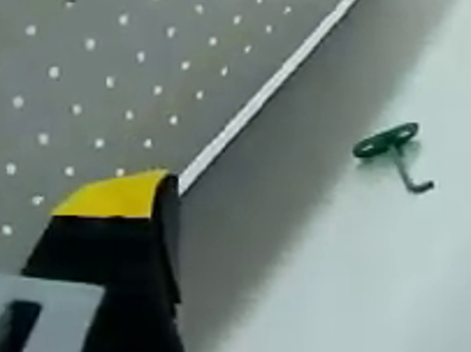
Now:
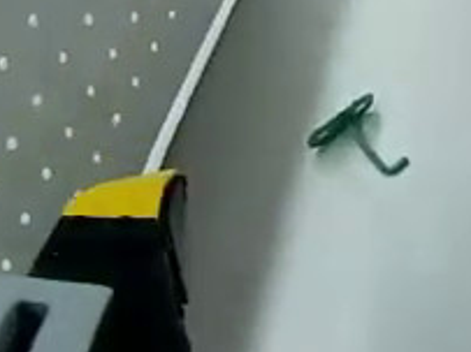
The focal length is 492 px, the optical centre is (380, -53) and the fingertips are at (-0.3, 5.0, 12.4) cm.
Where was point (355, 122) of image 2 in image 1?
[398, 145]
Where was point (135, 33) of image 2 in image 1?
[209, 55]
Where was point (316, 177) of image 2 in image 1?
[352, 191]
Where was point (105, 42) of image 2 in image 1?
[181, 54]
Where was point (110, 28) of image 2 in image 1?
[188, 44]
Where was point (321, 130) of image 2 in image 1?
[365, 143]
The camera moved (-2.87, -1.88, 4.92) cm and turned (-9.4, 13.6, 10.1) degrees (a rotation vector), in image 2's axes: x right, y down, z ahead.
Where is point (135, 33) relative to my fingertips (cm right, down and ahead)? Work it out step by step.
Same point in image 1: (209, 55)
Lens distortion: too large to triangulate
Depth ≈ 24.8 cm
Right of the camera ≈ -13.7 cm
Down from the camera ≈ 4.8 cm
From the fingertips = (right, down, depth) − fingertips = (-13.7, 4.8, 24.8) − (-0.3, 5.0, 12.4) = (-13.4, -0.2, 12.4) cm
If I closed now, would that point be between the fingertips? no
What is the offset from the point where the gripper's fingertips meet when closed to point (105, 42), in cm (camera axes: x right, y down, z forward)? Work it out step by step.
Same point in image 1: (181, 54)
Lens distortion: too large to triangulate
Depth ≈ 22.2 cm
Right of the camera ≈ -14.2 cm
Down from the camera ≈ 4.9 cm
From the fingertips = (right, down, depth) − fingertips = (-14.2, 4.9, 22.2) − (-0.3, 5.0, 12.4) = (-13.9, -0.1, 9.8) cm
If I closed now, would that point be between the fingertips? no
